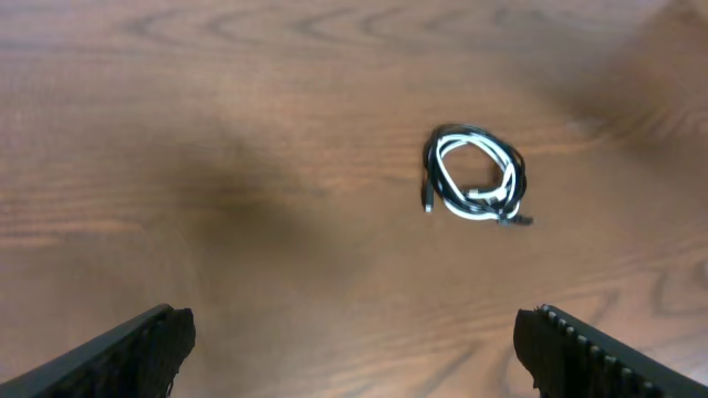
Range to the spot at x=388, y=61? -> Roughly 48.4 cm.
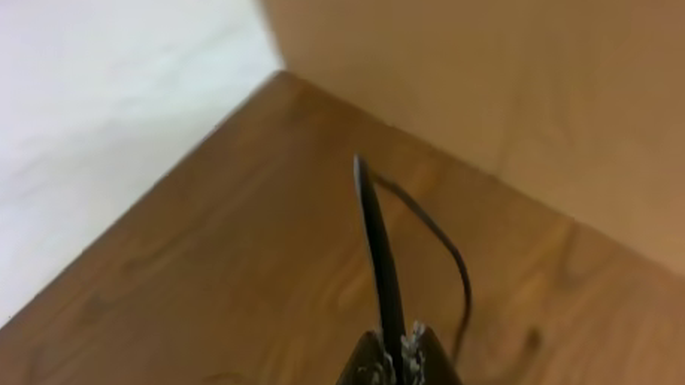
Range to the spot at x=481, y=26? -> Roughly 49.0 cm.
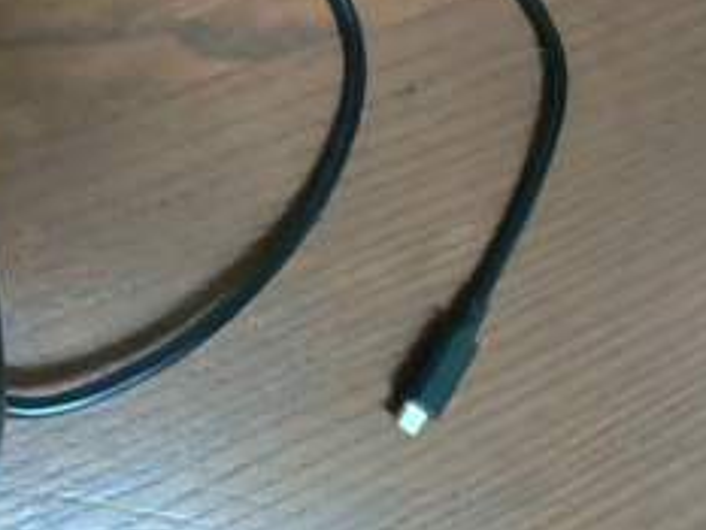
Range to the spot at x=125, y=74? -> Roughly 20.6 cm.
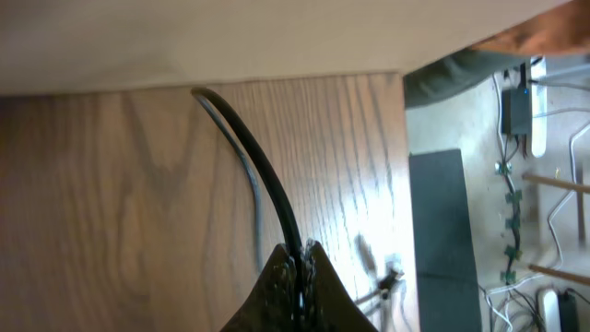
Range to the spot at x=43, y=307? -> Roughly 25.5 cm.
